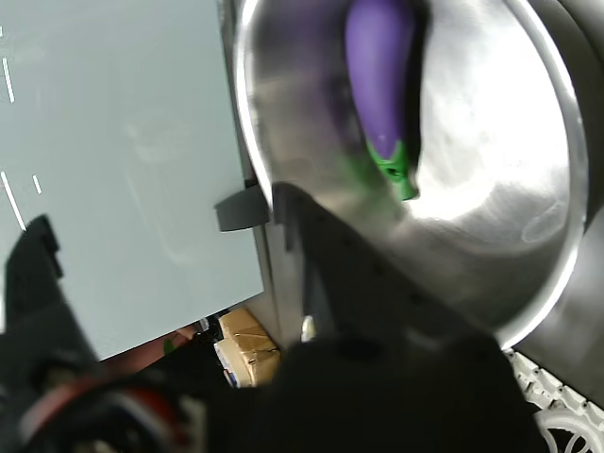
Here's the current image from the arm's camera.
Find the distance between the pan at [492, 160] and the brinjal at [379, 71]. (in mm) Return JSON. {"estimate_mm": 87}
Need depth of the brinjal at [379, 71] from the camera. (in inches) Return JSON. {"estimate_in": 8.9}
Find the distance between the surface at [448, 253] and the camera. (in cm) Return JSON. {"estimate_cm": 24.8}
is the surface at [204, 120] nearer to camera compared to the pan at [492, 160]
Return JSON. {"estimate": false}
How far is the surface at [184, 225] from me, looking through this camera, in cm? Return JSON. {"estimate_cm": 48.6}
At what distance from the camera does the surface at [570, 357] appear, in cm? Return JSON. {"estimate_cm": 20.7}
